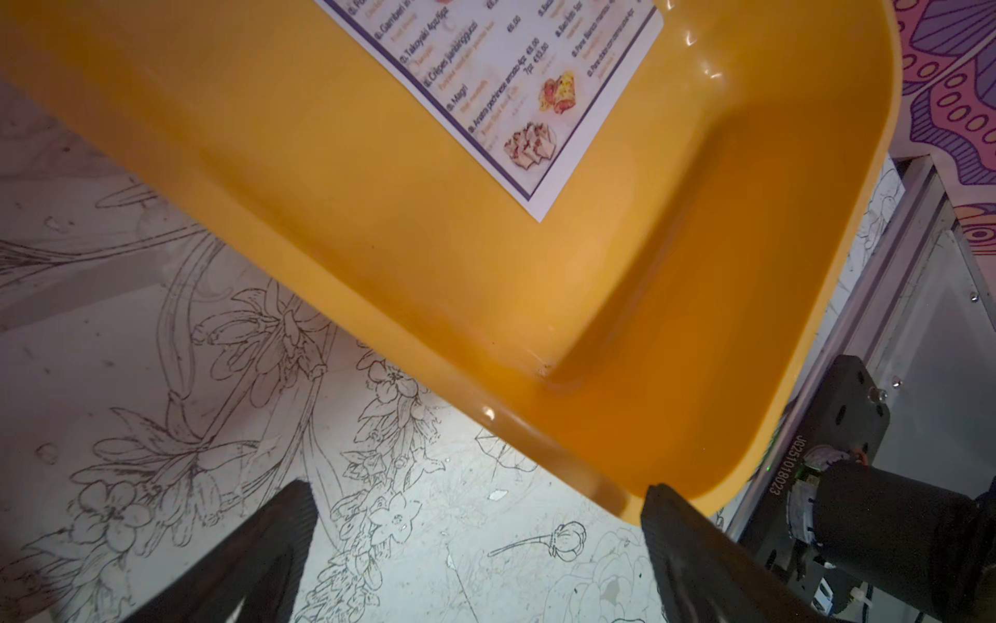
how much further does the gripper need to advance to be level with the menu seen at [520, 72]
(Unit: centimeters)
13.6 centimeters or so.
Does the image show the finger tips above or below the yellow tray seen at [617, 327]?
The finger tips appear below the yellow tray seen at [617, 327] in the image.
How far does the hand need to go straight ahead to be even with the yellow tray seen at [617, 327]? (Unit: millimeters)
Close to 98 millimeters.
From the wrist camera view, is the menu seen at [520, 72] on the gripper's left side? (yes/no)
No.
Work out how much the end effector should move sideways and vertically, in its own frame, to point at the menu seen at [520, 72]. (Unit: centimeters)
Shift 1.9 centimeters to the right and 10.6 centimeters up.
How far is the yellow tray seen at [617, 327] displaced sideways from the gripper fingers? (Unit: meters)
Just about 0.072 meters to the right.
